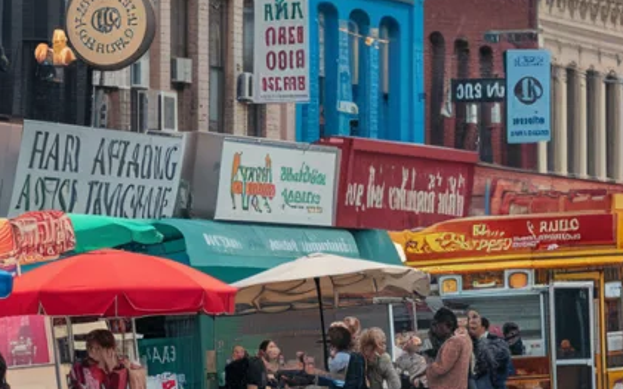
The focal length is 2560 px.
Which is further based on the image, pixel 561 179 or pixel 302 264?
pixel 561 179

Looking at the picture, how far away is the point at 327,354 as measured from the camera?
29223mm

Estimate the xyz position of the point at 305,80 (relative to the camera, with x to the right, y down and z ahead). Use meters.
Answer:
(-0.09, -1.65, 36.92)

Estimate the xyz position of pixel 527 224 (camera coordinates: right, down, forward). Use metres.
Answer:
(2.79, 0.38, 33.04)

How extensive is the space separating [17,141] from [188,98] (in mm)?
5582

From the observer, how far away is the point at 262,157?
38145 millimetres

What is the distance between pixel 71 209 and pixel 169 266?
10264 mm

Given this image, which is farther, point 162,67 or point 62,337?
point 162,67

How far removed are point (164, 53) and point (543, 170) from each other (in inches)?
611

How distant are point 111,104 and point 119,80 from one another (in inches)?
14.8

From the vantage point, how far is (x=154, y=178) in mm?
36026

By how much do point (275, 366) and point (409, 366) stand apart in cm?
185

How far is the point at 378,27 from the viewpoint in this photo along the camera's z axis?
142 feet

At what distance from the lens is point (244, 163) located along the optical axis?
1486 inches

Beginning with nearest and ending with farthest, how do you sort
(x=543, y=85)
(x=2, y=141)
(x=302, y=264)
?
(x=302, y=264)
(x=2, y=141)
(x=543, y=85)

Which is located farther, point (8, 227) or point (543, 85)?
point (543, 85)

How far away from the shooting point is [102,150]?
34165 mm

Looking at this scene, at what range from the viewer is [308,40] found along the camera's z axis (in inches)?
1493

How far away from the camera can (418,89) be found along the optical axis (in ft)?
146

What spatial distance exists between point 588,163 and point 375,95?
36.6ft

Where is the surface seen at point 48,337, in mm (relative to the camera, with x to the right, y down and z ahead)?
(-2406, 1311, 23319)

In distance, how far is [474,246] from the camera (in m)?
33.6

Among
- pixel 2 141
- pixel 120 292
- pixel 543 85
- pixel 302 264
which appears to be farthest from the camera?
pixel 543 85
